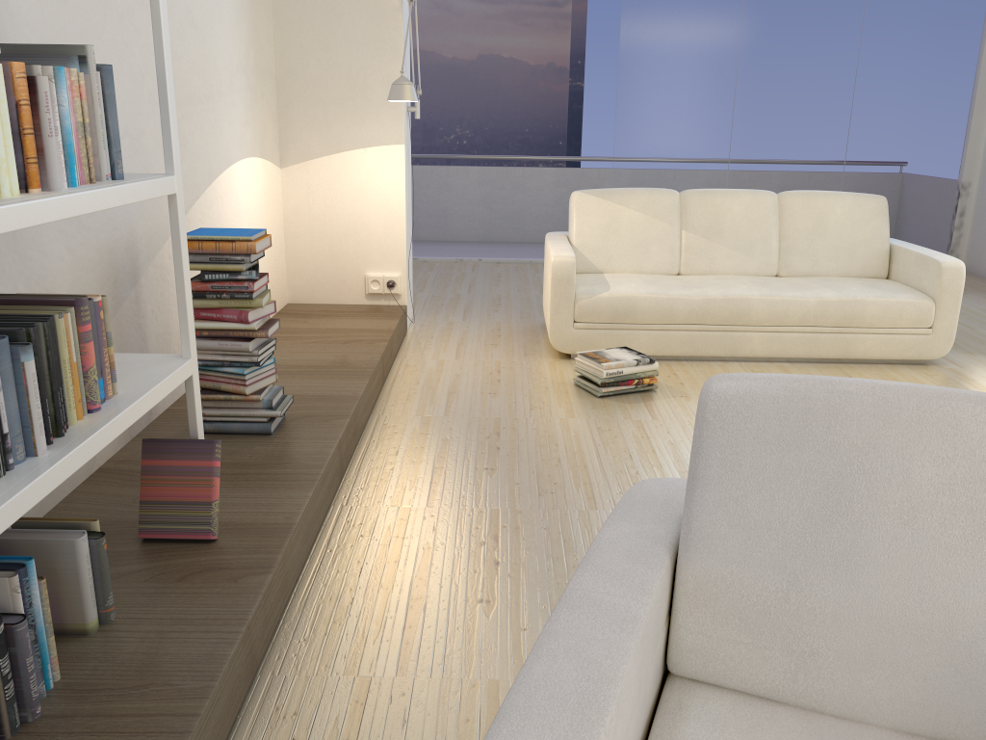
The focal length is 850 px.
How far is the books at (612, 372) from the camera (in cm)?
409.7
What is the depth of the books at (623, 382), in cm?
411.9
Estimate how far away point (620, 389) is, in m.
4.116
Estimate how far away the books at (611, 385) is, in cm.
411.8
